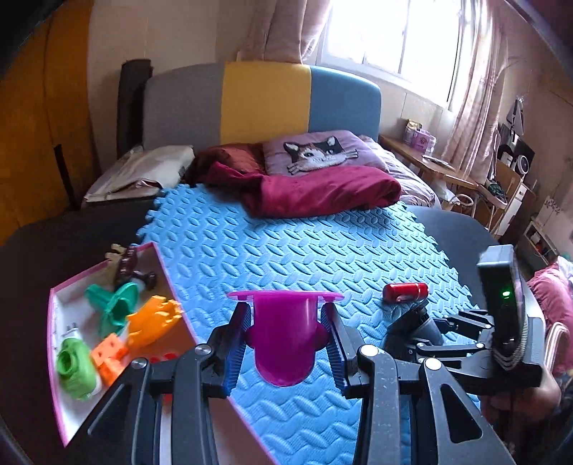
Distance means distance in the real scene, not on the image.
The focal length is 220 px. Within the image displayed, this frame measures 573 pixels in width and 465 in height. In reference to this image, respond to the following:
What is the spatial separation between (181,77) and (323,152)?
708 mm

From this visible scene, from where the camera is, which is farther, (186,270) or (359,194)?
(359,194)

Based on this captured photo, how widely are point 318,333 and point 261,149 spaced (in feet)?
2.869

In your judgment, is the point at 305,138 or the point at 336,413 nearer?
the point at 336,413

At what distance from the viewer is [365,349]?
75mm

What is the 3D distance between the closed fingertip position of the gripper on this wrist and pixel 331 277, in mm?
167

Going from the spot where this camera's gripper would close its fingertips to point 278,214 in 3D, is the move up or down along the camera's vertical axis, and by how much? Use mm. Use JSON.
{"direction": "up", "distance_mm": 93}

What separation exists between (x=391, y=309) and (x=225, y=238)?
0.255m

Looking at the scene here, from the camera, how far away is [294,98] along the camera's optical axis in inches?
30.30

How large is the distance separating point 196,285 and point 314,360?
19.9cm

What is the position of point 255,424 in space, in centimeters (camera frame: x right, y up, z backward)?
(-2.6, -15.3, -14.7)

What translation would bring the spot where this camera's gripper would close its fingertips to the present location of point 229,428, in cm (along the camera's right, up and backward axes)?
(-4.8, -12.0, -0.9)

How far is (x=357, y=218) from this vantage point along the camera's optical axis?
40.4 cm

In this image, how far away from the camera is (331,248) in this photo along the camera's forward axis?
329mm

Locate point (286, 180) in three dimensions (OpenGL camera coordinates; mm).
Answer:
(3, 136, -420)

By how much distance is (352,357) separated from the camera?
73mm

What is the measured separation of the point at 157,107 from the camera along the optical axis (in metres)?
0.690

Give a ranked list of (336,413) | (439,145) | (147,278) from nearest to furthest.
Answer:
(336,413)
(147,278)
(439,145)

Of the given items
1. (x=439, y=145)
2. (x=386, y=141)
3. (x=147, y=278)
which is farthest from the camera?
(x=439, y=145)

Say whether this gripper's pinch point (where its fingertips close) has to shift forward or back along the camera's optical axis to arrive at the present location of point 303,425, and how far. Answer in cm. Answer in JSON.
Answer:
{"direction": "forward", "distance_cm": 2.0}

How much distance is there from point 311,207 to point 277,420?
320 millimetres

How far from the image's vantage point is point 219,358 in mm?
73

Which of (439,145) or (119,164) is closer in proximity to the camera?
(119,164)

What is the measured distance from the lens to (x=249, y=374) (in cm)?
18.3

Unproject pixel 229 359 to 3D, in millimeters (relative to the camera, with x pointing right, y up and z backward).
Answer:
(-21, -42, -74)

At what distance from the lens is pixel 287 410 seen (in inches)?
6.32

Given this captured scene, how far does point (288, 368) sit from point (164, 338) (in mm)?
166
